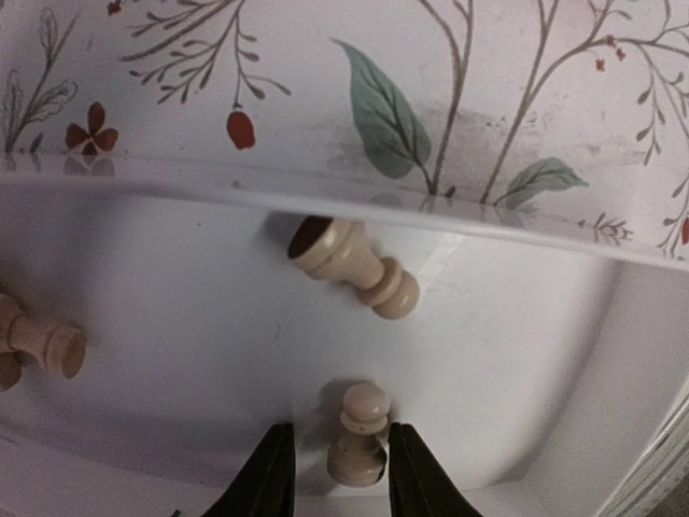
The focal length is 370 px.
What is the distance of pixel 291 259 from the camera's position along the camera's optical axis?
2.80 inches

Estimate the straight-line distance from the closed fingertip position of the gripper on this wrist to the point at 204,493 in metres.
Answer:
0.051

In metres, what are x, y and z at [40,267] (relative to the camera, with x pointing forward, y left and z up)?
(0.072, 0.077, -0.004)

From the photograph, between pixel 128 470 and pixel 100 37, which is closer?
pixel 100 37

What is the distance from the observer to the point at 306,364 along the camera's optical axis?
0.086m

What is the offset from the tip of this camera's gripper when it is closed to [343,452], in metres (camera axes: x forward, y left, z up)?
(-0.005, 0.000, -0.002)

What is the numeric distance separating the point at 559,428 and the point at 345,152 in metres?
0.117

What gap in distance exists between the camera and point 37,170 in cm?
6.4

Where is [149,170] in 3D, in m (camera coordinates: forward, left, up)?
(0.069, 0.041, 0.017)

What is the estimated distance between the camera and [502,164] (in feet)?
0.259

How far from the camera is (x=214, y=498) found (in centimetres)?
9.4

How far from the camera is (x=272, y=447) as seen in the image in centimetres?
7.8

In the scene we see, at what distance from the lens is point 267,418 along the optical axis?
0.091 metres

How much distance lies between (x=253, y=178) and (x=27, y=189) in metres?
0.059

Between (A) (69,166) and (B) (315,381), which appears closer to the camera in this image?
(A) (69,166)

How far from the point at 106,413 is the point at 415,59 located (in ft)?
0.406

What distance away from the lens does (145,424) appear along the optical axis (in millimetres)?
88

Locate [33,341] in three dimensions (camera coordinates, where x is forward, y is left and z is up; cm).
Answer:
(6.6, 7.5, -2.2)

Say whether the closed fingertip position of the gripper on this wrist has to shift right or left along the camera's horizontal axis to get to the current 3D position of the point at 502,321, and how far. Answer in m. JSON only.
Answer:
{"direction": "right", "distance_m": 0.042}

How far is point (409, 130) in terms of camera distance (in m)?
0.075

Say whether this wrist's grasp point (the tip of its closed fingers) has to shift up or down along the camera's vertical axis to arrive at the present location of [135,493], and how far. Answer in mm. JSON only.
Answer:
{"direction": "down", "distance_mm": 24}

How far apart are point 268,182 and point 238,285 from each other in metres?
0.024

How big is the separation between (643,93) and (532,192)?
54 mm

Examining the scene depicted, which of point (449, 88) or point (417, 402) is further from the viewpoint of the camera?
point (417, 402)

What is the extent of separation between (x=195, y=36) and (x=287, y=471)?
10.6 cm
